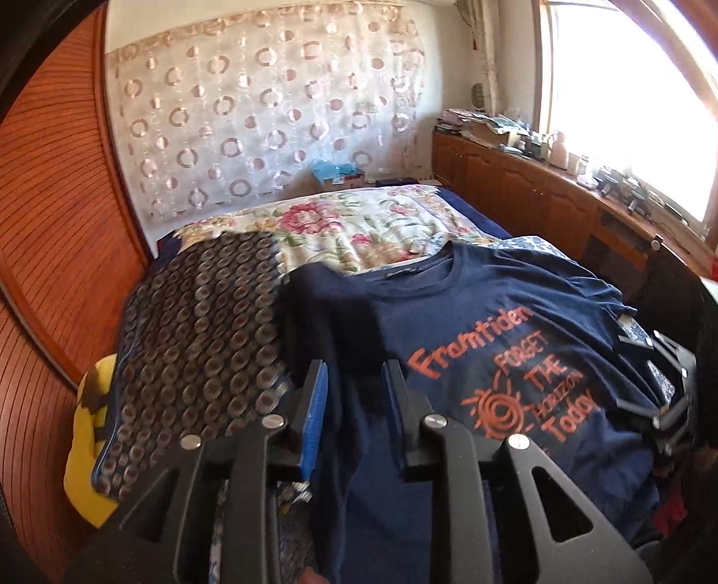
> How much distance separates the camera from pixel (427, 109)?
175.0 cm
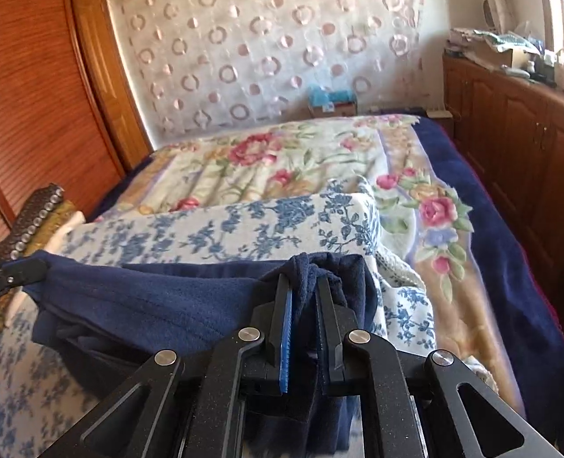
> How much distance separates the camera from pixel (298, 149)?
104.7 cm
